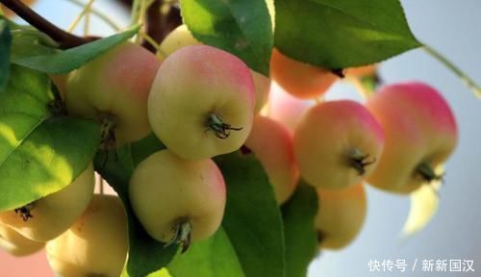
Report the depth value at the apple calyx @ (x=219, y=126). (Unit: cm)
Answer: It's roughly 41.0 centimetres from the lens.
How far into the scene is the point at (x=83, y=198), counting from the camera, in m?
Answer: 0.423 metres from the camera.
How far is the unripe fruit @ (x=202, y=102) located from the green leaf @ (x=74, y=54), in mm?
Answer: Estimated: 45 millimetres.
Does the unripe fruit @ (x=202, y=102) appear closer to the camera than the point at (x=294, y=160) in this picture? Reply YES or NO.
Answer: YES
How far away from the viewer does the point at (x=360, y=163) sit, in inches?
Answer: 19.6 inches.
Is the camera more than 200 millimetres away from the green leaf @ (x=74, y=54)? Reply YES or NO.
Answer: YES
